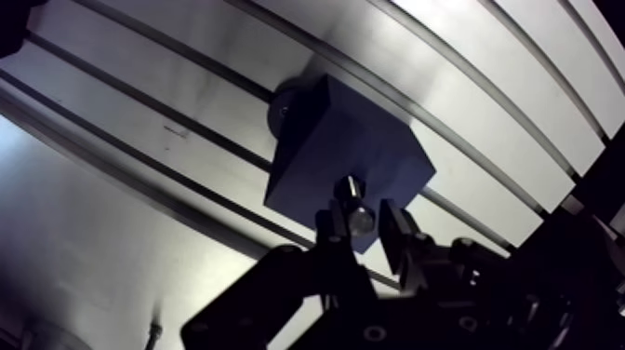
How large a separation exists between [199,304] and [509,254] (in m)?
0.330

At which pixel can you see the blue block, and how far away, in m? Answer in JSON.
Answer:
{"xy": [345, 149], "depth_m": 0.192}

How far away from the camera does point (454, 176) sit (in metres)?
0.277

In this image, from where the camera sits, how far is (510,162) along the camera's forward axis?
0.267m

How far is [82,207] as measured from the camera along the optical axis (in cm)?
29.6

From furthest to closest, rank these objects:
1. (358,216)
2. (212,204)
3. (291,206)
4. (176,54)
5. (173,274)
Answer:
(173,274) > (212,204) > (176,54) > (291,206) > (358,216)

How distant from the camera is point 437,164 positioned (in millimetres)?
272

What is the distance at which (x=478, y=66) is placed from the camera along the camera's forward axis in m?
0.229

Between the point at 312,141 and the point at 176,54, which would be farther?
the point at 176,54

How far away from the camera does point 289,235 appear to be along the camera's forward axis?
31.8cm

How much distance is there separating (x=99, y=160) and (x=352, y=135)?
22.7 centimetres

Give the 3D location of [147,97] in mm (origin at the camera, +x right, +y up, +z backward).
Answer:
(-119, 64, -258)

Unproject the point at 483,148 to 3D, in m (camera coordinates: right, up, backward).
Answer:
(0.150, 0.025, -0.263)

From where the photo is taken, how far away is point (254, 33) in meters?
0.228

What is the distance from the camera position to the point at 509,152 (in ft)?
0.862

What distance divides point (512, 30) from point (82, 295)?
0.520 metres

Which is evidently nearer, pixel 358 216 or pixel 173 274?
pixel 358 216

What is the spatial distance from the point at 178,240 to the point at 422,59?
9.97 inches
